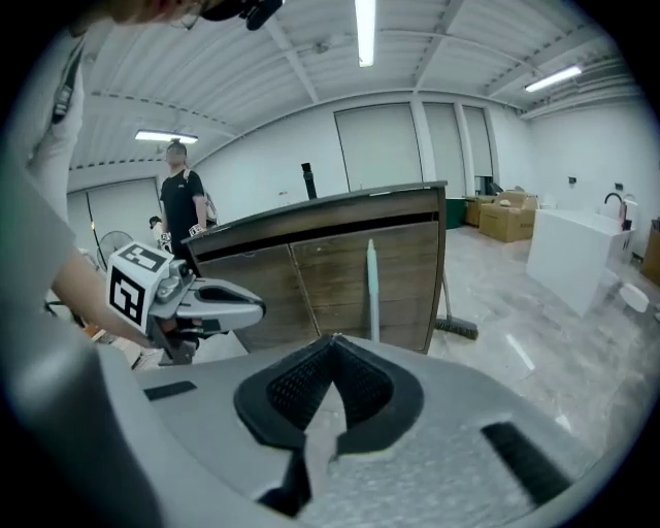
What distance is point (292,116) from the camera at? The z-distance from the camera to point (292,116) is 254 cm.
Estimate depth: the thin handle seen at (447,296). Write 'N/A' for anything that's not in the picture. In camera coordinates, the thin handle seen at (447,296) has a depth of 59 cm.
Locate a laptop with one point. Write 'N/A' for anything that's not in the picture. N/A
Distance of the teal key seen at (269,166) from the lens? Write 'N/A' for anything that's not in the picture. N/A
